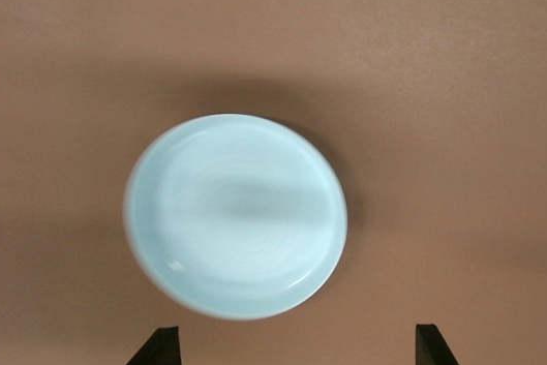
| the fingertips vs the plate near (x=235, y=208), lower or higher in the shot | Lower |
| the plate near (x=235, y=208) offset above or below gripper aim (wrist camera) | Up by 0.8 inches |
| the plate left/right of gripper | Left |
